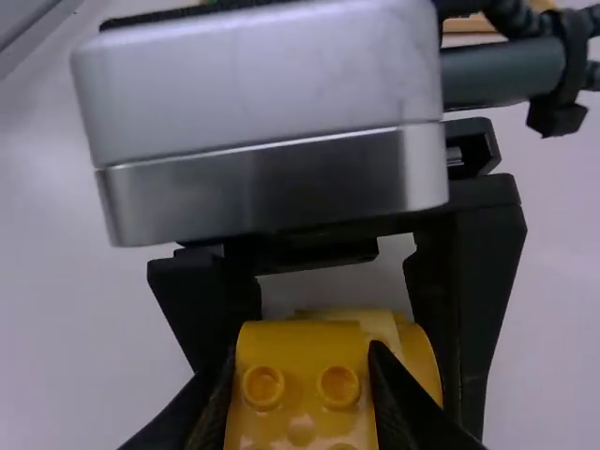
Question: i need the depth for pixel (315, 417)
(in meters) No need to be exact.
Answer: ~0.08 meters

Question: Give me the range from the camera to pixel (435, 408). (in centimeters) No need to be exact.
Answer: ~6 centimeters

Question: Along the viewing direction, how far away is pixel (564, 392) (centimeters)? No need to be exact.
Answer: ~14 centimeters

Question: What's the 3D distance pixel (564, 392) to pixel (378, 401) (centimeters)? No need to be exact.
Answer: ~10 centimeters

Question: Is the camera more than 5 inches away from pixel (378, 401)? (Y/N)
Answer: N

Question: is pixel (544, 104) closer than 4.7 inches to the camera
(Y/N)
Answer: Y

